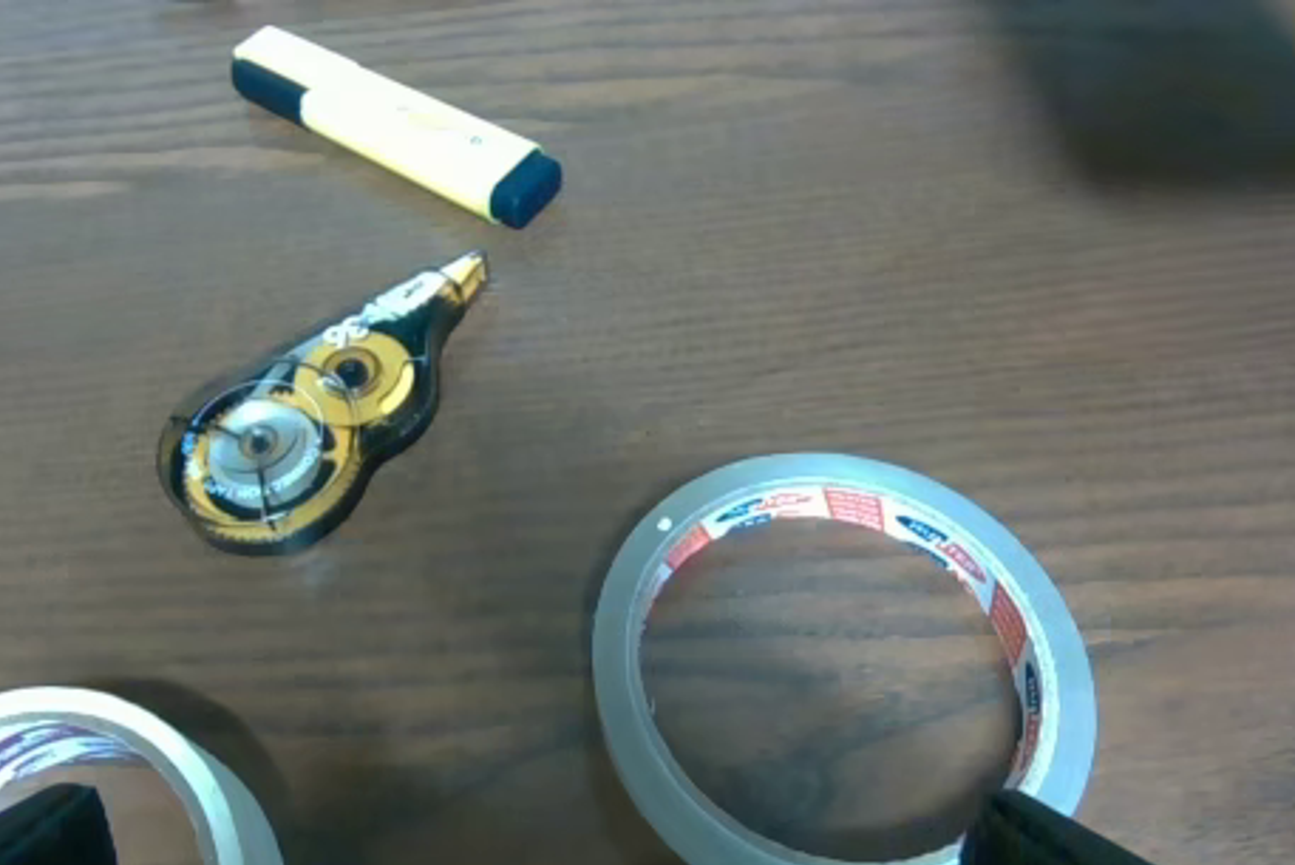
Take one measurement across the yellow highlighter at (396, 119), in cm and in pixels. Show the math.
Physical span ≈ 2.4 cm
Opposite edges: (376, 160), (412, 89)
Span in the image = √((412 - 376)² + (160 - 89)²) = 80 px
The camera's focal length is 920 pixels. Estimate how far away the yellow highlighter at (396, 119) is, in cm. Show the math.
Depth = focal length × physical span / span in the image = 920 × 2.4 / 80 = 27.6 cm
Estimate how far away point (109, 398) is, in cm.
24.0
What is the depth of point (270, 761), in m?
0.189
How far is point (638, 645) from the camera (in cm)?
18.8
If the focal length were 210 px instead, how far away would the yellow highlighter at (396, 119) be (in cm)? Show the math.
Depth = focal length × physical span / span in the image = 210 × 2.4 / 80 = 6.3 cm
